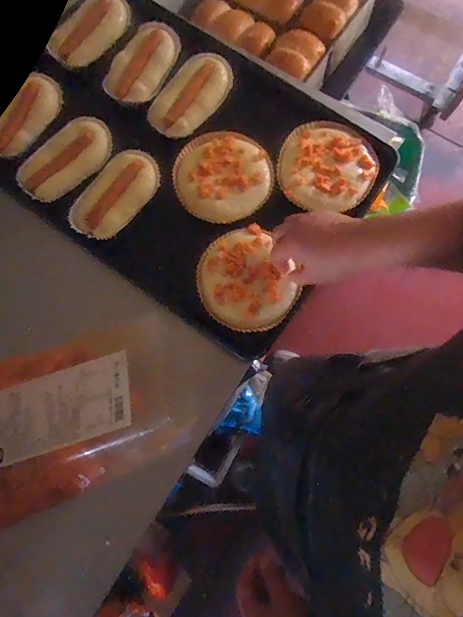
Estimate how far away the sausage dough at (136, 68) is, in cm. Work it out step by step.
Edges: (165, 24), (120, 101)
Physical size ≈ 14.7 cm
Size in pixels = √((165 - 120)² + (101 - 24)²) = 89 px
Focal length ≈ 400 px
Distance from the camera = focal length · physical size / size in pixels = 400 · 14.7 / 89 = 66.1 cm
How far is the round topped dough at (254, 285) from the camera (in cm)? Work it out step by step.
Edges: (218, 237), (270, 329)
Physical size ≈ 15.3 cm
Size in pixels = √((270 - 218)² + (329 - 237)²) = 106 px
Distance from the camera = focal length · physical size / size in pixels = 400 · 15.3 / 106 = 57.7 cm
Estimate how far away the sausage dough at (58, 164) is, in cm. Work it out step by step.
Edges: (24, 192), (106, 125)
Physical size ≈ 16.4 cm
Size in pixels = √((106 - 24)² + (192 - 125)²) = 106 px
Distance from the camera = focal length · physical size / size in pixels = 400 · 16.4 / 106 = 61.9 cm
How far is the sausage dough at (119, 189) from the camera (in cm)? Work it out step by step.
Edges: (151, 156), (81, 234)
Physical size ≈ 15.9 cm
Size in pixels = √((151 - 81)² + (234 - 156)²) = 105 px
Distance from the camera = focal length · physical size / size in pixels = 400 · 15.9 / 105 = 60.6 cm
